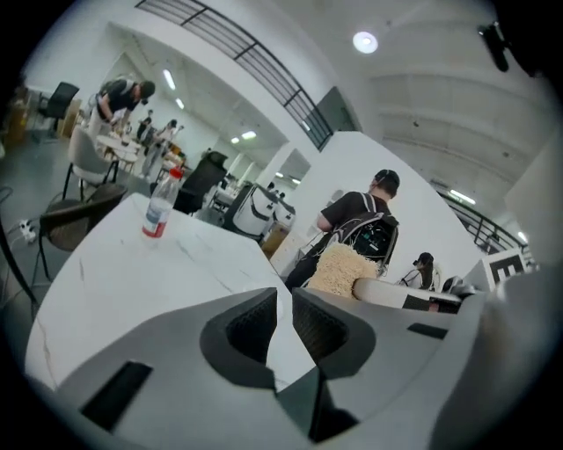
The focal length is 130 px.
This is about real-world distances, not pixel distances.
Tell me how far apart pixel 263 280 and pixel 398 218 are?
7.317 feet

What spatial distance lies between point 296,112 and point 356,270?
12.285ft

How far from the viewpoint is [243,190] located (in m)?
2.341

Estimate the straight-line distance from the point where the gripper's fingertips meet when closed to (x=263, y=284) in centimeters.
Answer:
42.3

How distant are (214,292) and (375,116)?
629.7 cm

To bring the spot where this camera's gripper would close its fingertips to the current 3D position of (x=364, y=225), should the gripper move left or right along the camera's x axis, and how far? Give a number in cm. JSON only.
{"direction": "right", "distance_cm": 41.3}

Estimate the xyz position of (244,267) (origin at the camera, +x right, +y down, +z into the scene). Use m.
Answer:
(-0.154, 0.182, 0.514)

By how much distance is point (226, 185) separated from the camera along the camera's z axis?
3092mm

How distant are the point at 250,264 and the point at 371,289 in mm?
519

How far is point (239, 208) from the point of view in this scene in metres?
2.233

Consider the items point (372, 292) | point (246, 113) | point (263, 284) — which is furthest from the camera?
point (246, 113)

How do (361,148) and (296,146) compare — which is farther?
(296,146)

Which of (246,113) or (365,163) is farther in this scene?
(246,113)

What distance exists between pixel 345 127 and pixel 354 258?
6428 mm

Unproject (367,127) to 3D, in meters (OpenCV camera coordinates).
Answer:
(2.982, -3.380, 3.632)

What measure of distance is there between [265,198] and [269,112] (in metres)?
1.887

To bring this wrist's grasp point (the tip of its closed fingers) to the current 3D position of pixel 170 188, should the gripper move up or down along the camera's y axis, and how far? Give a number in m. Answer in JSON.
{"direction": "up", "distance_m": 0.139}

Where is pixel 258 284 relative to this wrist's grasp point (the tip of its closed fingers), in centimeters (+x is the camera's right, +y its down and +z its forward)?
(-10.0, 17.4, 35.2)

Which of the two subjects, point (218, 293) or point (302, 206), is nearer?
point (218, 293)

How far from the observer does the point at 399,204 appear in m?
1.705

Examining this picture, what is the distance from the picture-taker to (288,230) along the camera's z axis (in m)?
2.555

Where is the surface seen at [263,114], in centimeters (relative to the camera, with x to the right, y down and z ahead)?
(-39.7, -222.1, 225.7)

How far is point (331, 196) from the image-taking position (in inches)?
94.95

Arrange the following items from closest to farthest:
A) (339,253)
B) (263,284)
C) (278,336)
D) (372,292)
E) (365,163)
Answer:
1. (372,292)
2. (339,253)
3. (278,336)
4. (263,284)
5. (365,163)

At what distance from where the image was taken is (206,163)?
148.4 cm

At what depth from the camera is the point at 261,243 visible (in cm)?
253.2

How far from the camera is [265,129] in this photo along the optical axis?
10.117ft
